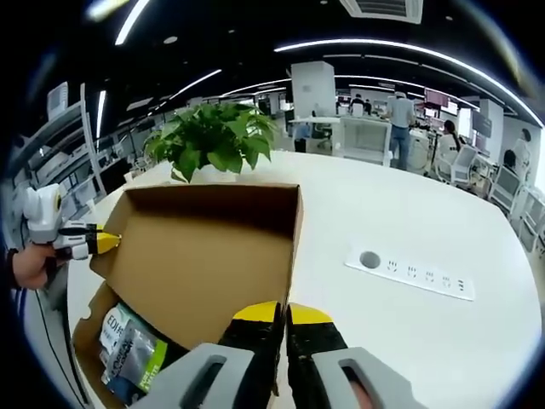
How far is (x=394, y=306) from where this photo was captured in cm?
21.4

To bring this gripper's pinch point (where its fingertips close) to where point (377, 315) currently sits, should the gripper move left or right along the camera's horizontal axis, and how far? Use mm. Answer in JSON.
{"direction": "right", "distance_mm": 130}

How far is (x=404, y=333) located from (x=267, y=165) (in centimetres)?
75.6

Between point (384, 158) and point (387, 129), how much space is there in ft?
0.89

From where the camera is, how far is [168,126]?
30.9 cm

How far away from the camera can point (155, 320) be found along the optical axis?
0.13 metres

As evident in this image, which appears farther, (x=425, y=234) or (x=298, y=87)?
(x=298, y=87)

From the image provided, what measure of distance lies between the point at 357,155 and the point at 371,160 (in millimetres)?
146

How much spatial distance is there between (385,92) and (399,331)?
21.640ft

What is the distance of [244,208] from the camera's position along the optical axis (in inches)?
7.11

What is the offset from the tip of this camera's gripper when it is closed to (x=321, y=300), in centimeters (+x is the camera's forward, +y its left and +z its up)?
(12.0, -4.9, -6.7)

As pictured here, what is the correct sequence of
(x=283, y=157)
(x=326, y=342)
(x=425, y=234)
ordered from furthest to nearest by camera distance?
(x=283, y=157)
(x=425, y=234)
(x=326, y=342)

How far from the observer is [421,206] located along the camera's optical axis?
422 millimetres

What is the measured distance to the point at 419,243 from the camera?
0.31 metres

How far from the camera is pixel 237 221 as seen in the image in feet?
0.60

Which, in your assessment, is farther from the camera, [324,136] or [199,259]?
[324,136]

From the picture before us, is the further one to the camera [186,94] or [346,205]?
[186,94]

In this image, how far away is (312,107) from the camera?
444.1 cm

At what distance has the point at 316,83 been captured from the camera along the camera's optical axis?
404.5 cm

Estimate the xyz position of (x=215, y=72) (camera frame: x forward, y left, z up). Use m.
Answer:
(3.481, 1.840, 4.082)

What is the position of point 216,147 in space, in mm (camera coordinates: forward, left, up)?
(401, 160, 177)

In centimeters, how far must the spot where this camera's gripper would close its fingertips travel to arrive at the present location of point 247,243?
6.8

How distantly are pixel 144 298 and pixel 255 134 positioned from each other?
0.43m

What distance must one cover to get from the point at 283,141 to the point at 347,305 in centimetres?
456.9

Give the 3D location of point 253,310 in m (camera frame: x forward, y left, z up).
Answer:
(0.092, 0.016, -0.052)

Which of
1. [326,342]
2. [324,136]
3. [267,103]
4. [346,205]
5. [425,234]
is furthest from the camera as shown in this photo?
[267,103]

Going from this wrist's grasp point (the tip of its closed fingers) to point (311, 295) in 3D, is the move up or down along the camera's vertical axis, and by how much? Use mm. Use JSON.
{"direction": "down", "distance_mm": 61}
